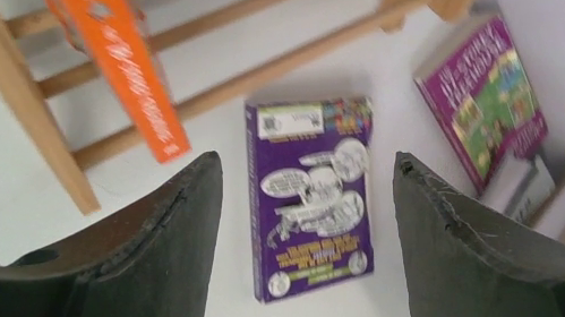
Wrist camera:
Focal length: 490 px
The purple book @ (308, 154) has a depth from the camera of 48.3 cm.
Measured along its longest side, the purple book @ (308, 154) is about 19.3 cm.
